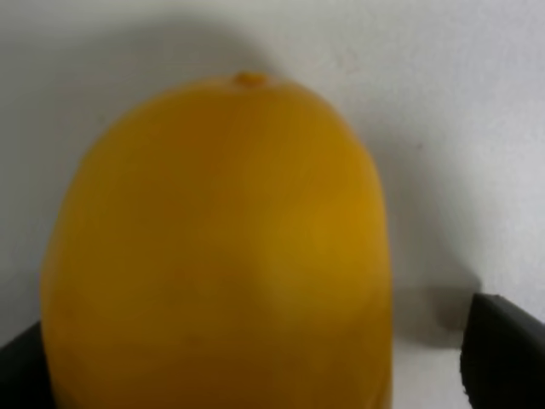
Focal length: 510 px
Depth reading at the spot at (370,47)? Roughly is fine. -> 4 in.
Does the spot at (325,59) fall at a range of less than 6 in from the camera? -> Yes.
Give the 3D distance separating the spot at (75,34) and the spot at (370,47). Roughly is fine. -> 2 in.
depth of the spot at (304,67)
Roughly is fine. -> 4 in.
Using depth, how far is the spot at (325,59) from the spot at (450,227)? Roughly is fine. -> 2 in.
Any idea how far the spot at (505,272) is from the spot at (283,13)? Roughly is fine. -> 3 in.
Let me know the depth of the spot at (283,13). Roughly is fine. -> 4 in.
